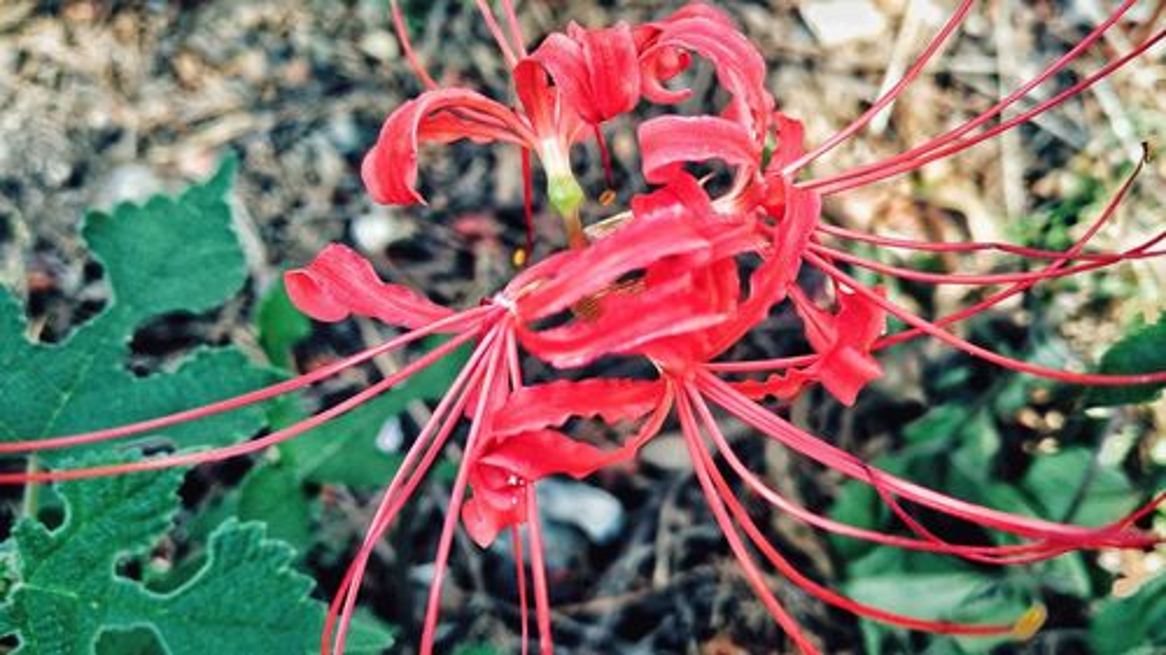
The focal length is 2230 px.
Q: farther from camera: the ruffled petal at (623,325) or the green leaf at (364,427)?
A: My answer is the green leaf.
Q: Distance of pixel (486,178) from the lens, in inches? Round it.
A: It's roughly 24 inches from the lens.
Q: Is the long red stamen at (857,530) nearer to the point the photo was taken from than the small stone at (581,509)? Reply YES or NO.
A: YES
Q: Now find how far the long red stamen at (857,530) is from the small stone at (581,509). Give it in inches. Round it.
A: That's roughly 8 inches.
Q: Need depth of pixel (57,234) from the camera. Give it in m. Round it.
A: Roughly 0.58 meters from the viewpoint.
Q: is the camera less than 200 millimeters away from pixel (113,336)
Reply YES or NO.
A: NO
